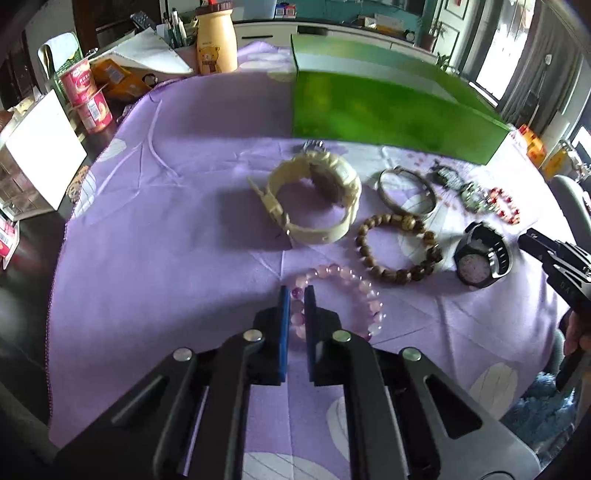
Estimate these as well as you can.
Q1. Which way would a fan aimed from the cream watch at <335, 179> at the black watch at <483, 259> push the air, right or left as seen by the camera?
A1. right

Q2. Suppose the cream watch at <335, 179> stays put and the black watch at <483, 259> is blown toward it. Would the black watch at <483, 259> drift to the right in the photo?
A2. no

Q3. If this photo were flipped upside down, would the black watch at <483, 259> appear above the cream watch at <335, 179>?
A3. yes

